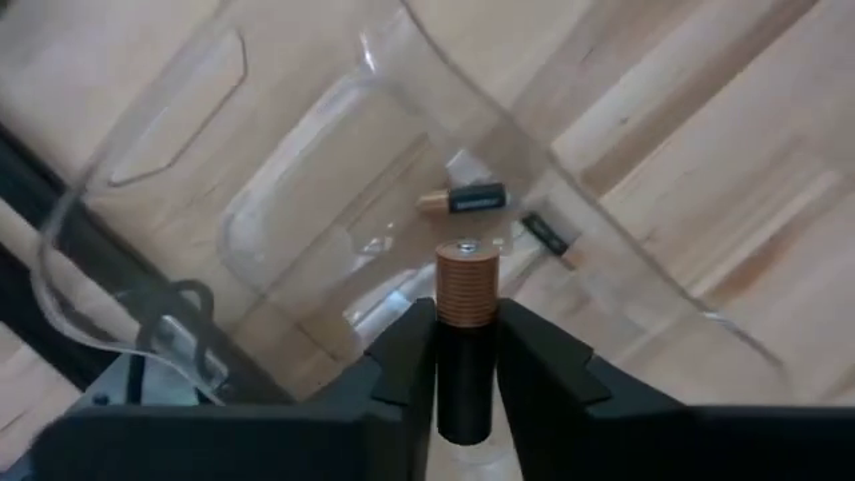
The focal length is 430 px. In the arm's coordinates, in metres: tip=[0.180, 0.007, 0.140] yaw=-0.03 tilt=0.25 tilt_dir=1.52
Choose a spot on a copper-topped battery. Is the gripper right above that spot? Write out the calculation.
Copper-topped battery: at (466, 301)
Spot straight below the gripper: (470, 319)
Error right in the picture ≈ -0.003 m
Error up in the picture ≈ 0.010 m
Picture right, in the arm's axes = (cos(yaw), sin(yaw)) = (cos(-0.03), sin(-0.03)) = (1.000, -0.030)
Picture up, in the arm's axes = (-sin(yaw), cos(yaw)) = (0.030, 1.000)
Move = error right · picture right + error up · picture up = -0.003 · (1.000, -0.030) + 0.010 · (0.030, 1.000) = (-0.003, 0.010) m
New position = tip + move = (0.180, 0.007) + (-0.003, 0.010) = (0.177, 0.017) m
Length of the move = √((-0.003)² + 0.010²) = 0.010 m
Lined up (within 0.02 m)? 0.010 < 0.02, so yes
